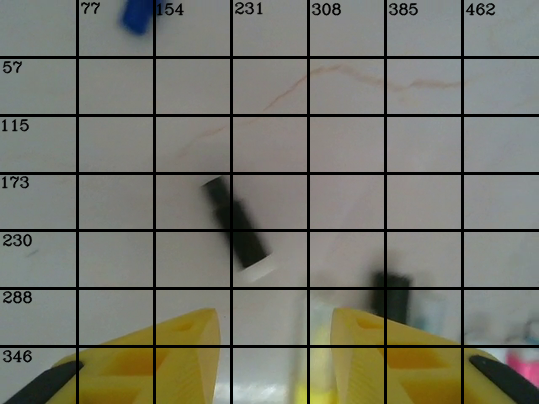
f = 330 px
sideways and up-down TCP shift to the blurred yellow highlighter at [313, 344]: 2 cm right and 4 cm down
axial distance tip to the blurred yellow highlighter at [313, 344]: 3 cm
